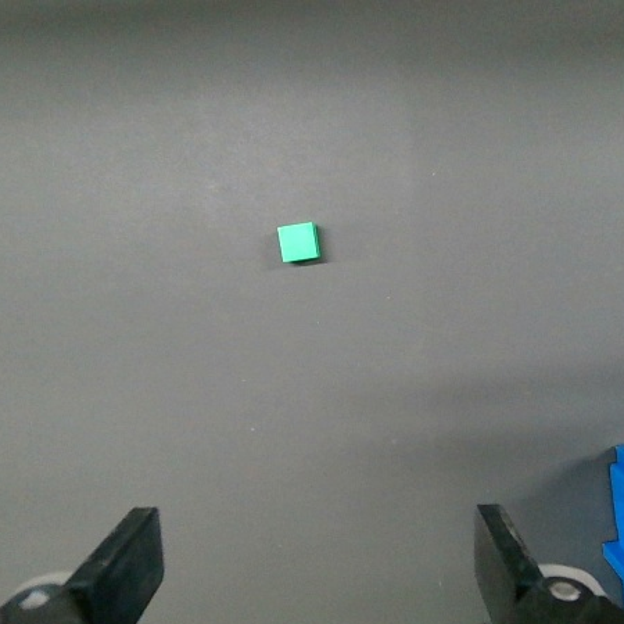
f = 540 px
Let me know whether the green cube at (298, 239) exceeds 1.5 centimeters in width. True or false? True
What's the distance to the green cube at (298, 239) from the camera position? Looks like 54.6 centimeters.
